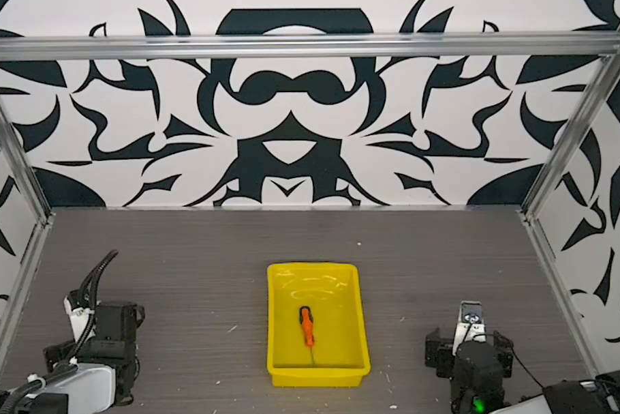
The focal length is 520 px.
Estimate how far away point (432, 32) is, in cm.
96.9
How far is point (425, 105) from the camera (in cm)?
107.8
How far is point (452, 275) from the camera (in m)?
1.14
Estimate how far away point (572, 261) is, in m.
1.14
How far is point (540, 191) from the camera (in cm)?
121.1
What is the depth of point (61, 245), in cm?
121.1
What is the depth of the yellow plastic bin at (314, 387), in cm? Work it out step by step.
True size ~ 15.9 cm
Edges: (270, 385), (358, 389)
Size in pixels = sqrt((358 - 270)**2 + (389 - 385)**2) = 88 px
Distance = focal length * true size / size in pixels = 520 * 15.9 / 88 = 94.0 cm
